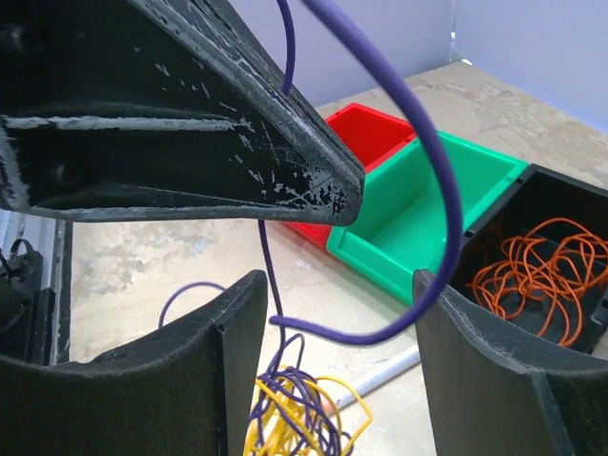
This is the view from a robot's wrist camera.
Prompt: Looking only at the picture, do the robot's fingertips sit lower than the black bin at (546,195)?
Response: yes

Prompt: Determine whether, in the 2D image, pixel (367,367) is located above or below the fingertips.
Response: below

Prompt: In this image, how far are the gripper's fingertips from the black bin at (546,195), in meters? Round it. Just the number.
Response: 0.33

